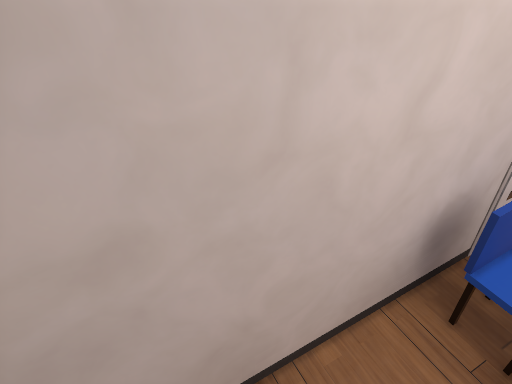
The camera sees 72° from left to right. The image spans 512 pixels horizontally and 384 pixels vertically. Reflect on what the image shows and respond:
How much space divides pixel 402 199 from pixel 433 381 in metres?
1.10

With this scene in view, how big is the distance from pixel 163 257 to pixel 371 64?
0.93 metres

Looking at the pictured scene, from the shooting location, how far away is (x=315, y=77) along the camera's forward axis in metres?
1.08

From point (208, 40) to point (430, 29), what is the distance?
813mm

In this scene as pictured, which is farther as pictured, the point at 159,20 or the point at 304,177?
the point at 304,177

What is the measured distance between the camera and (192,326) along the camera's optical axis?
4.775 feet

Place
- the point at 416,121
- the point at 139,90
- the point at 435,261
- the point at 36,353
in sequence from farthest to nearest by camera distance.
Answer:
the point at 435,261 → the point at 416,121 → the point at 36,353 → the point at 139,90

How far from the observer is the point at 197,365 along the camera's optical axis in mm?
1637

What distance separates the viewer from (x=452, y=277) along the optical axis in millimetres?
2539

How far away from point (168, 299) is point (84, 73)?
836 mm

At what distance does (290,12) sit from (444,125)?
1.00 m

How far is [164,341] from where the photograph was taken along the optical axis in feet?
4.65

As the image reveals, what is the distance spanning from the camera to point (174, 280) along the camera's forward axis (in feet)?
4.12

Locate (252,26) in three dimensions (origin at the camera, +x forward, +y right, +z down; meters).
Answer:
(0.897, -0.009, -0.418)

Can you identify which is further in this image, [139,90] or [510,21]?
[510,21]

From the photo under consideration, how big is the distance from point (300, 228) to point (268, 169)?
14.84 inches

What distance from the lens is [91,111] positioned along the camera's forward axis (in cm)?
81.7

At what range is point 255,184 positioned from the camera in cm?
119.8

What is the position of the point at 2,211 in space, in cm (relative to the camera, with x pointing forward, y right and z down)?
(83.9, -59.9, 4.6)

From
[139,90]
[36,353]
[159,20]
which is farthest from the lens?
[36,353]

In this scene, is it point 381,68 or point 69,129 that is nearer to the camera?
point 69,129

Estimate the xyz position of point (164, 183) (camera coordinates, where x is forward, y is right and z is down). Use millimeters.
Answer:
(1019, -262, -24)

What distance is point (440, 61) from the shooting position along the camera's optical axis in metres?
1.33
